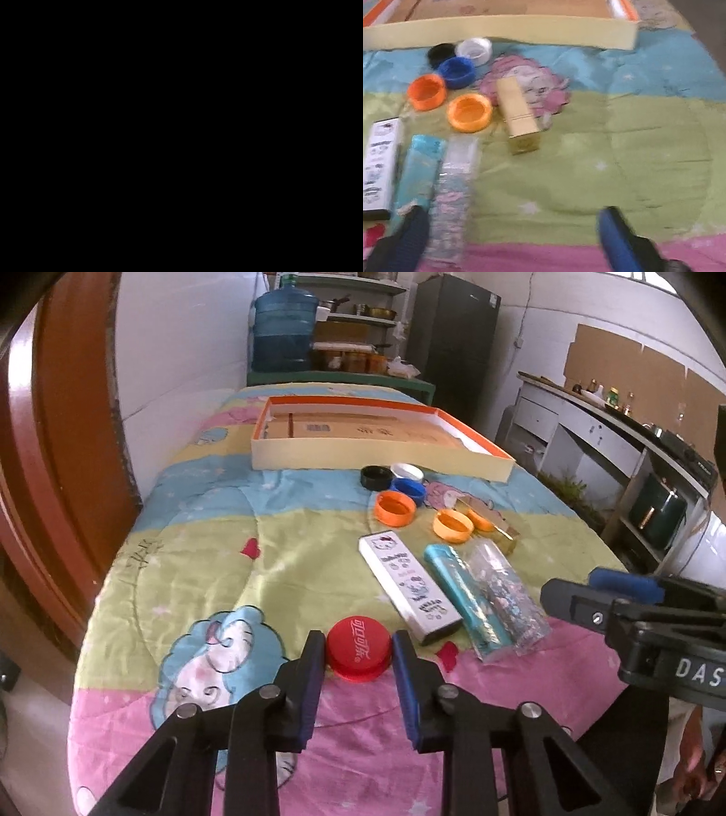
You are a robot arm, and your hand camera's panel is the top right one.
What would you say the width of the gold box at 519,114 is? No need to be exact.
2cm.

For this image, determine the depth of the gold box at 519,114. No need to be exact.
19cm.

